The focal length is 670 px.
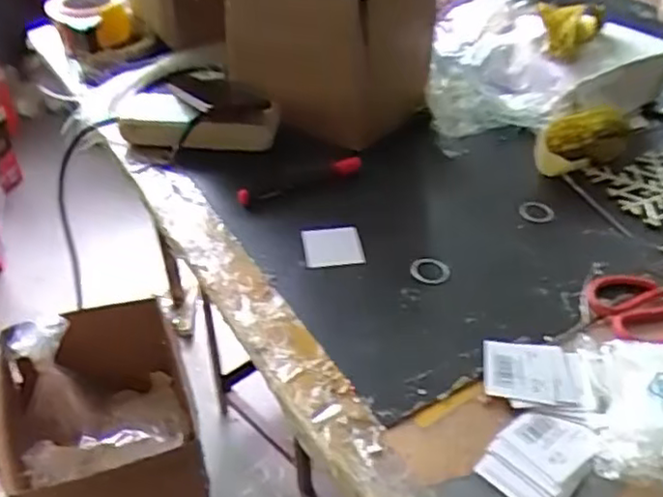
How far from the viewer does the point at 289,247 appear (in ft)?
2.152

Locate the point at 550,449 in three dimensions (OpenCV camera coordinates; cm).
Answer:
(15.3, 14.0, 46.6)

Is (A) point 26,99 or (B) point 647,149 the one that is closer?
(B) point 647,149

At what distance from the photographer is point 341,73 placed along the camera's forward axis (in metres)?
0.756

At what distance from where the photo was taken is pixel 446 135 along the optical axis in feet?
2.568

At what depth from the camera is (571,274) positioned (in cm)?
60.9

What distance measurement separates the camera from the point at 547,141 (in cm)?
76.3

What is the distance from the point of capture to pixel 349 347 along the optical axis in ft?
1.769

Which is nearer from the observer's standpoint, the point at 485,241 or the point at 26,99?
the point at 485,241

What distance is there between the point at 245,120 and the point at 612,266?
0.421 metres

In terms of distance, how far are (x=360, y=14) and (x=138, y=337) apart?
0.643 meters

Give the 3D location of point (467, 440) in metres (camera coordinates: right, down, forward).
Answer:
(0.097, 0.137, 0.476)

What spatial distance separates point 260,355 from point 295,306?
0.227ft

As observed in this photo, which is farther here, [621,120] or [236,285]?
[621,120]

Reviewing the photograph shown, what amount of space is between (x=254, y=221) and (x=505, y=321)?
277 mm

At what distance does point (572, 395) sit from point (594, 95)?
1.510 feet

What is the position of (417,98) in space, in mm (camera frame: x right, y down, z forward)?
(109, -191, 849)

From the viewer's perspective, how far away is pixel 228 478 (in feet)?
4.270

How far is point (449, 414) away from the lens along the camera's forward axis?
1.619ft

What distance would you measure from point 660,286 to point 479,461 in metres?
0.260

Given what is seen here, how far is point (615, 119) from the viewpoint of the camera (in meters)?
0.801

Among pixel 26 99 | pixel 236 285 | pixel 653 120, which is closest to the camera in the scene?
pixel 236 285

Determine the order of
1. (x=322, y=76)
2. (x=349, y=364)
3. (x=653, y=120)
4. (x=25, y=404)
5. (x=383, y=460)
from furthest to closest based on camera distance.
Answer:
(x=25, y=404) → (x=653, y=120) → (x=322, y=76) → (x=349, y=364) → (x=383, y=460)
